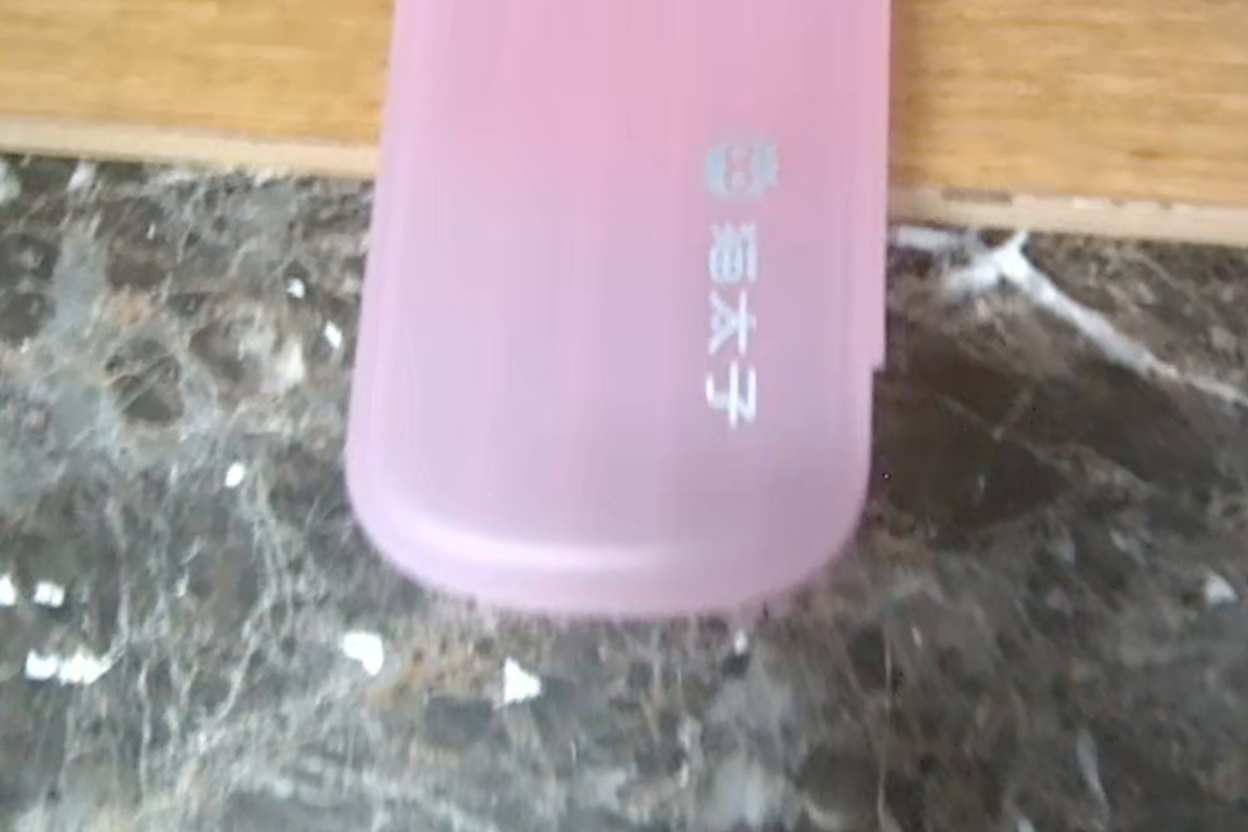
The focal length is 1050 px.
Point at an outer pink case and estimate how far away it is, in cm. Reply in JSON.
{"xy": [628, 200], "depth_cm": 15.5}
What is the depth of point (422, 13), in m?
0.168
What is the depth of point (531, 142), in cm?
16.0
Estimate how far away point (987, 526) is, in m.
0.169
